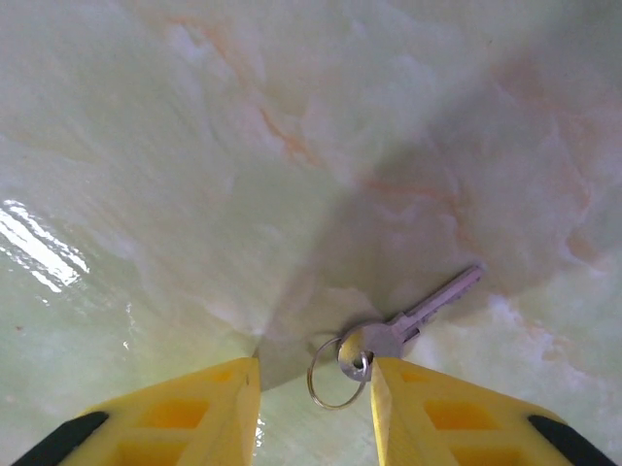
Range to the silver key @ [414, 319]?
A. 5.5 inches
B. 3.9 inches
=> B. 3.9 inches
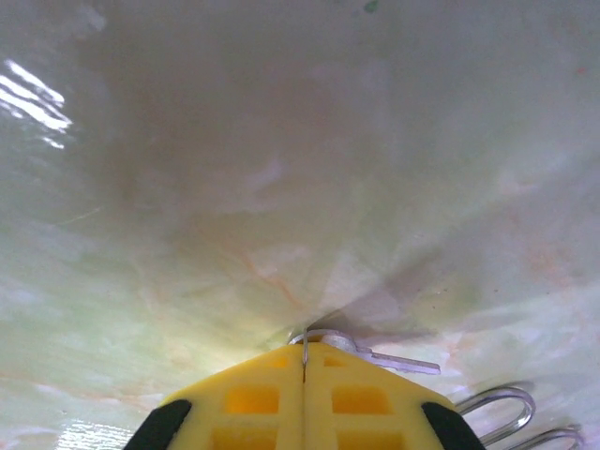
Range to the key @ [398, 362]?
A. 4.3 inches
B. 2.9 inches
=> A. 4.3 inches
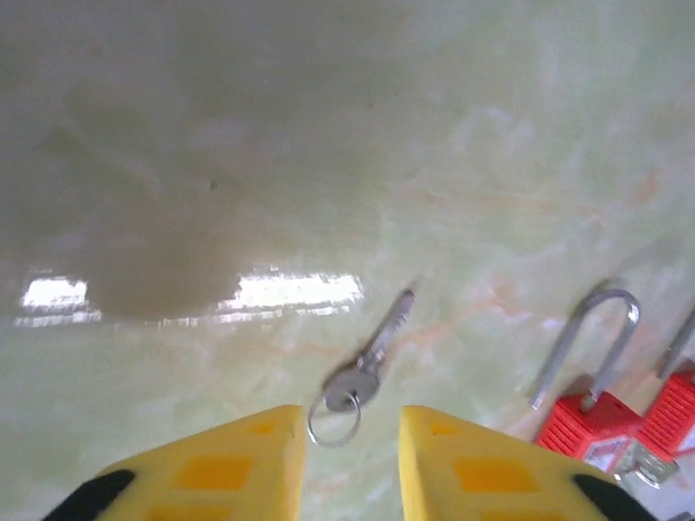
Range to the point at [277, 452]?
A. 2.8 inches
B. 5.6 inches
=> A. 2.8 inches
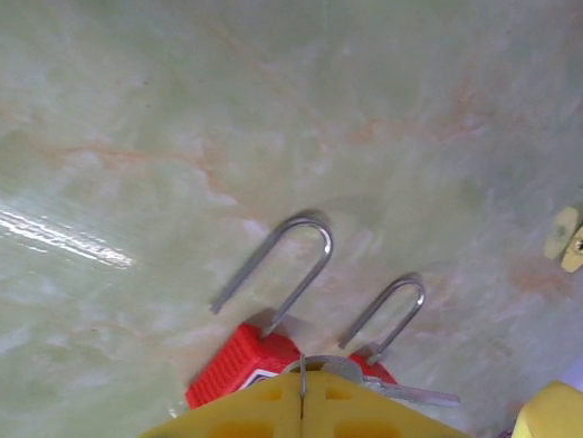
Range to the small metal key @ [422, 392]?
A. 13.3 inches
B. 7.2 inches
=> B. 7.2 inches
